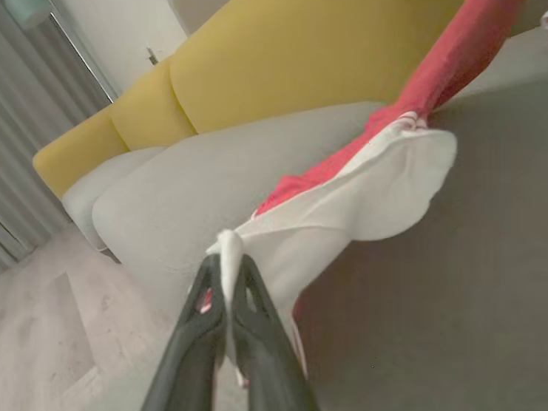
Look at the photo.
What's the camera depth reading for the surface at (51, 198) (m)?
3.01 meters

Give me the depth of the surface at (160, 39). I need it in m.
1.95 meters

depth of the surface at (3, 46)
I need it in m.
2.75 meters

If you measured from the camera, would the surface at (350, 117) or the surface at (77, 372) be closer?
the surface at (350, 117)

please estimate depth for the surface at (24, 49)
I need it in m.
2.84 meters

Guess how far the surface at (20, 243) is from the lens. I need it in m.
2.88 meters

